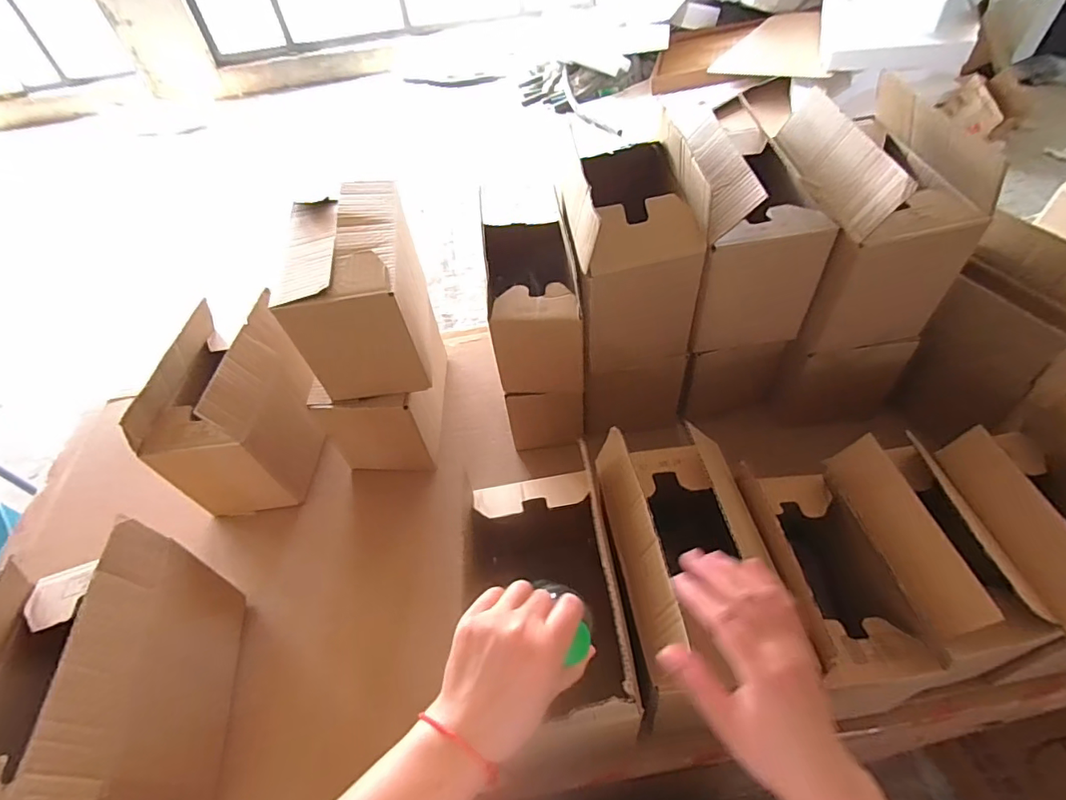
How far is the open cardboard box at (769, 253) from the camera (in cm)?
62.2
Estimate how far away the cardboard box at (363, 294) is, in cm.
64.7
